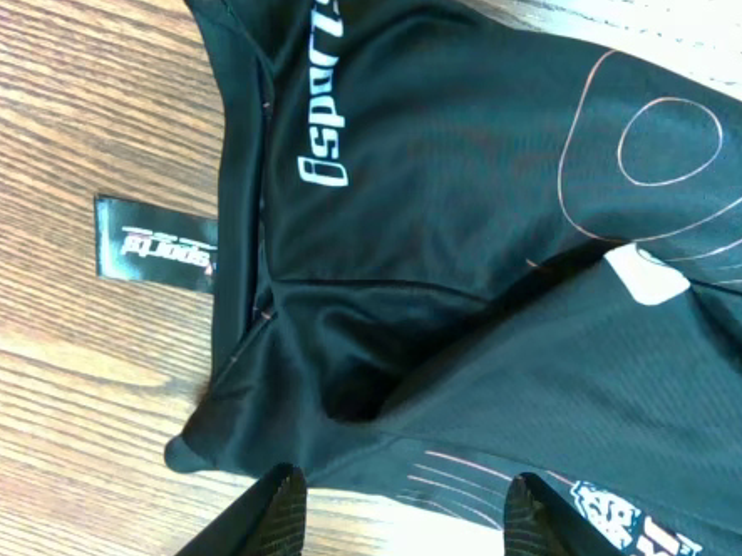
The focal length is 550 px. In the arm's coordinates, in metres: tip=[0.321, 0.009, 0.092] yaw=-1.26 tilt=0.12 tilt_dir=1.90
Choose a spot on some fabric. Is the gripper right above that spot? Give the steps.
Fabric: at (580, 280)
Spot straight below the gripper: (440, 277)
Error right in the picture ~ 0.043 m
Error up in the picture ~ 0.004 m
Picture right, in the arm's axes = (cos(yaw), sin(yaw)) = (cos(-1.26), sin(-1.26)) = (0.306, -0.952)
Picture up, in the arm's axes = (-sin(yaw), cos(yaw)) = (0.952, 0.306)
Move = error right * picture right + error up * picture up = 0.043 * (0.306, -0.952) + 0.004 * (0.952, 0.306) = (0.017, -0.040) m
New position = tip + move = (0.321, 0.009) + (0.017, -0.040) = (0.338, -0.031) m
Length of the move = sqrt(0.017**2 + (-0.040)**2) = 0.043 m
Lined up (within 0.02 m)? 0.043 >= 0.02, so no
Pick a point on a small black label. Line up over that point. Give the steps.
Small black label: at (156, 241)
Spot straight below the gripper: (440, 277)
Error right in the picture ~ -0.101 m
Error up in the picture ~ 0.005 m
Picture right, in the arm's axes = (cos(yaw), sin(yaw)) = (cos(-1.26), sin(-1.26)) = (0.306, -0.952)
Picture up, in the arm's axes = (-sin(yaw), cos(yaw)) = (0.952, 0.306)
Move = error right * picture right + error up * picture up = -0.101 * (0.306, -0.952) + 0.005 * (0.952, 0.306) = (-0.026, 0.098) m
New position = tip + move = (0.321, 0.009) + (-0.026, 0.098) = (0.295, 0.107) m
Length of the move = sqrt((-0.026)**2 + 0.098**2) = 0.101 m
Already lined up (within 0.02 m)? 0.101 >= 0.02, so no
